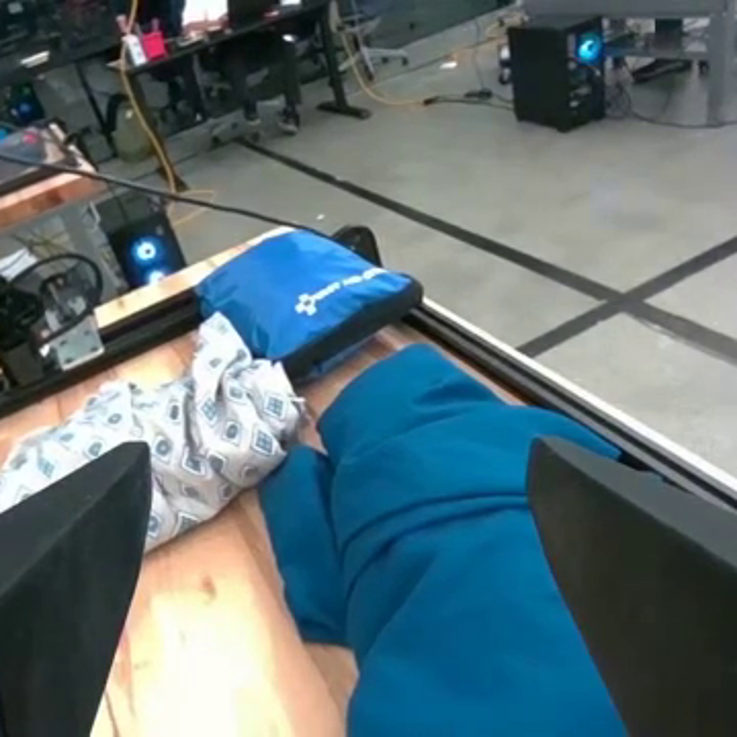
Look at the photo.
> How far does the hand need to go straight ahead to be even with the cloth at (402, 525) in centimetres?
21.1 centimeters.
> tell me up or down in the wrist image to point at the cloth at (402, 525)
Down.
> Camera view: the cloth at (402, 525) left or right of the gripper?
Right.
